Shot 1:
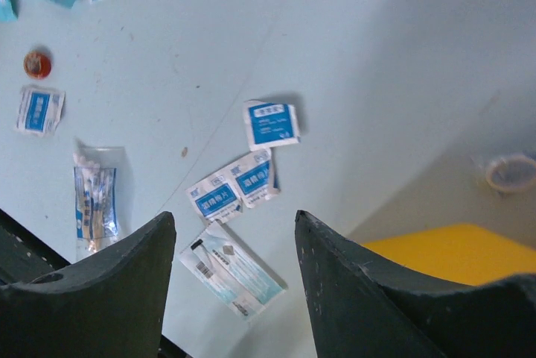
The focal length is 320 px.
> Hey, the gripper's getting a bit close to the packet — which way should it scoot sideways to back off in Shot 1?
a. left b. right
b.
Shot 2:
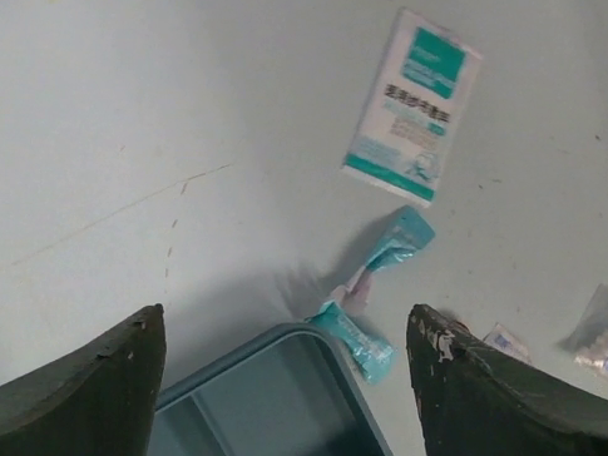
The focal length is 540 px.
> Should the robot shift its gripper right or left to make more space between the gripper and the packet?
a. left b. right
a.
